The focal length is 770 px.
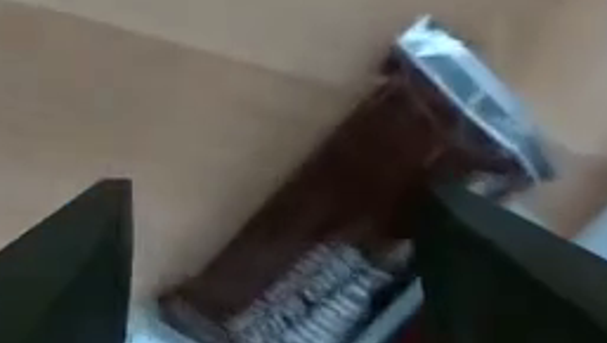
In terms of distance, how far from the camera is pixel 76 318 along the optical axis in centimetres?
7.4

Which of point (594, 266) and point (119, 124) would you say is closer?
point (594, 266)

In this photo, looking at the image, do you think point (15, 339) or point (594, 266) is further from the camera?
point (594, 266)

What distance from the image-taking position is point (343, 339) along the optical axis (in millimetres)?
126

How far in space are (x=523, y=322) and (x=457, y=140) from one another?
3.5 centimetres

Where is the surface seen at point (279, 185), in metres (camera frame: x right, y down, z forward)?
(-0.004, 0.002, 0.124)

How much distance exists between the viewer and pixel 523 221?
0.10 metres

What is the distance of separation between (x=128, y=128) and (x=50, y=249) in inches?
1.62

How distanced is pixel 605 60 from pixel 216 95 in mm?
58

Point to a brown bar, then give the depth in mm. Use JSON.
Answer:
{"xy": [327, 266], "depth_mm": 121}

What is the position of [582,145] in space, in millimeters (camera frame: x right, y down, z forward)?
(43, -4, 124)

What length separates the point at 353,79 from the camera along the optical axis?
0.12 m

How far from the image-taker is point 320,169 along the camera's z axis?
0.12m

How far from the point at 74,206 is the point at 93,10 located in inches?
1.29

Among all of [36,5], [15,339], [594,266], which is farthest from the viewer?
[36,5]

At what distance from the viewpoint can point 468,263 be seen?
94mm

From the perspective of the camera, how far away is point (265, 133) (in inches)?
4.71

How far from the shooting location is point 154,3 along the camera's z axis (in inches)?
4.32
